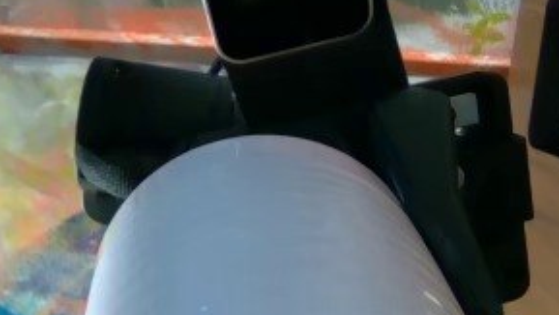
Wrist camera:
The surface at (395, 232) is how far from the camera?
Answer: 0.105 m
What's the z-distance of the surface at (472, 107) from the camera?
Answer: 0.189 m
What's the z-distance of the surface at (333, 180) from the camera?
Answer: 0.112 m
I want to know how far the surface at (8, 267) is from the camera.
Answer: 1.039 m
Do you think the surface at (550, 277) or the surface at (136, 229) is closer to the camera?
Answer: the surface at (136, 229)
Estimate depth: the surface at (550, 82).
Answer: 0.744 m
How far do you reckon the surface at (333, 180) is from the surface at (472, 107)?
Answer: 0.093 m
